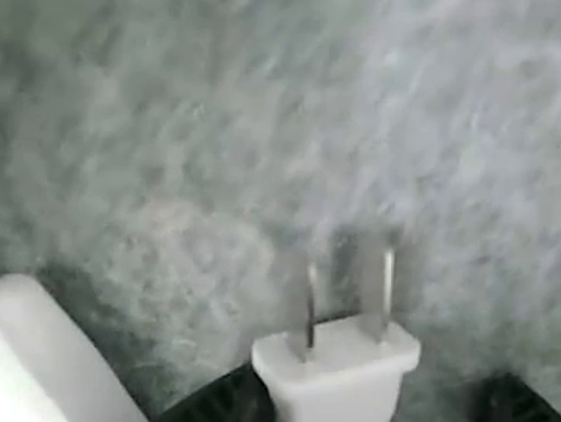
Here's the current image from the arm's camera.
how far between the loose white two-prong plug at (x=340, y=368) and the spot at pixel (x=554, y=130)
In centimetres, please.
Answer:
The vector from the loose white two-prong plug at (x=340, y=368) to the spot at pixel (x=554, y=130) has a length of 4.6 centimetres.
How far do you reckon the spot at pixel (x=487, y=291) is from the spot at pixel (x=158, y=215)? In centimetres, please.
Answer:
The spot at pixel (x=487, y=291) and the spot at pixel (x=158, y=215) are 5.3 centimetres apart.
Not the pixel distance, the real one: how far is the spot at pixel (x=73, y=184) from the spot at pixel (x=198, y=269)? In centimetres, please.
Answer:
The Euclidean distance from the spot at pixel (x=73, y=184) to the spot at pixel (x=198, y=269) measures 2.2 centimetres.
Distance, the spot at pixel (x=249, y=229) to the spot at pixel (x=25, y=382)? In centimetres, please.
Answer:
The straight-line distance between the spot at pixel (x=249, y=229) and the spot at pixel (x=25, y=382) is 3.8 centimetres.
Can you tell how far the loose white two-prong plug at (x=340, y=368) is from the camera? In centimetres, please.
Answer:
From the lens, the loose white two-prong plug at (x=340, y=368) is about 10.0 centimetres away.
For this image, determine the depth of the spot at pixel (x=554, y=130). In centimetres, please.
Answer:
Relative to the camera, the spot at pixel (x=554, y=130) sits at a depth of 9.8 centimetres.
